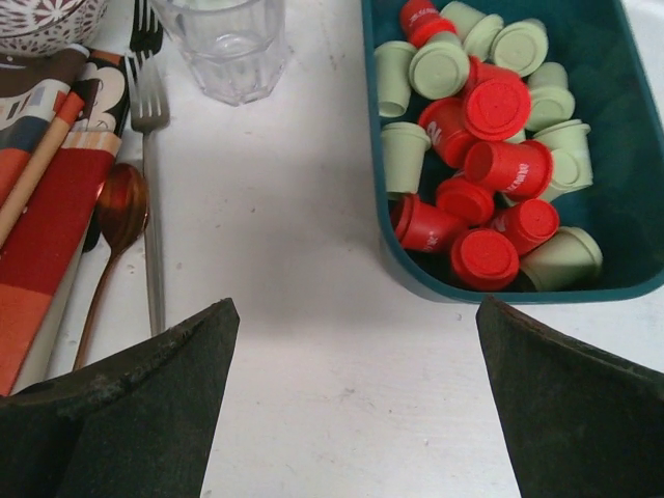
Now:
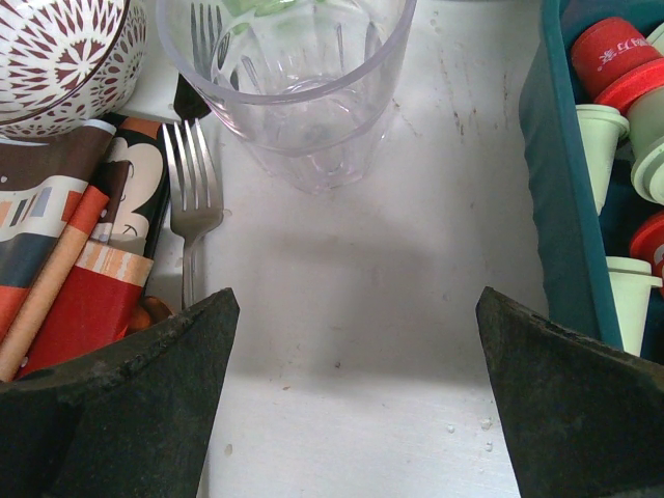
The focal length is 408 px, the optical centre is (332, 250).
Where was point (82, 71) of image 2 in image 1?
[56, 16]
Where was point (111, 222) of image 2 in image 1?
[87, 118]
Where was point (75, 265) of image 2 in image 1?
[60, 147]
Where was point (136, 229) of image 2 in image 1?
[106, 123]
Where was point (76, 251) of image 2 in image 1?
[61, 136]
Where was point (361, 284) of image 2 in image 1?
[268, 161]
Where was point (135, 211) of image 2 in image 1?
[105, 111]
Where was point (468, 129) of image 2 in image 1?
[339, 66]
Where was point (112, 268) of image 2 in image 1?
[92, 143]
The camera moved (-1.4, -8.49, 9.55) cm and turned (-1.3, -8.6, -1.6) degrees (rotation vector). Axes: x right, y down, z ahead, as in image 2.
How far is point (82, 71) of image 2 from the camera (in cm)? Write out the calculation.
In image 1: (56, 16)
Lens distortion: small
Corrected for the turn = (56, 16) rotated by (1.3, 8.6, 1.6) degrees = (141, 17)
Shift in x = 141 - 82 = 59 px
Pixels from centre = 141 - 332 = -191 px
Depth = (focal length · move right - pixels from centre · move ahead) / shift = (408 · (-1.4) - (-191) · 9.55) / 59 = (-571.2 - (-1824.05)) / 59 = 1252.85 / 59 = 21.2 cm
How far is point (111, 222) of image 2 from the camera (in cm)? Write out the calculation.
In image 1: (87, 118)
Lens distortion: small
Corrected for the turn = (87, 118) rotated by (1.3, 8.6, 1.6) degrees = (166, 112)
Shift in y = 112 - 222 = -110 px
Pixels from centre = 112 - 250 = -138 px
Depth = (focal length · move down - pixels from centre · move ahead) / shift = (408 · (-8.49) - (-138) · 9.55) / (-110) = (-3463.92 - (-1317.9)) / (-110) = -2146.02 / (-110) = 19.5 cm
